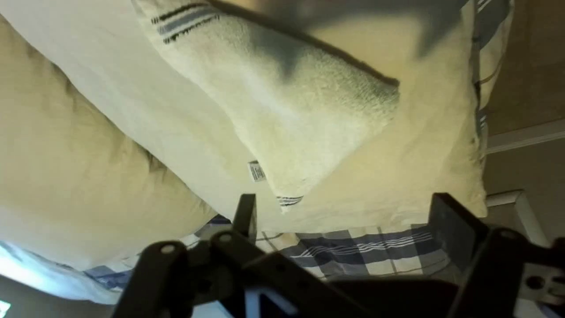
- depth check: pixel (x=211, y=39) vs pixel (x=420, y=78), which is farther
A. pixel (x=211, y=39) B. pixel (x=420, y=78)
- B
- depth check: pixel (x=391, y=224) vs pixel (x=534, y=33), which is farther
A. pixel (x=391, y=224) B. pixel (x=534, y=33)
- B
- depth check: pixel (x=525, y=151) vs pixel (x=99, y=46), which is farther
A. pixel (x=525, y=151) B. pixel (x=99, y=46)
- A
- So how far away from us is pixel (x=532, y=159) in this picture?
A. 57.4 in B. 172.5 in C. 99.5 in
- A
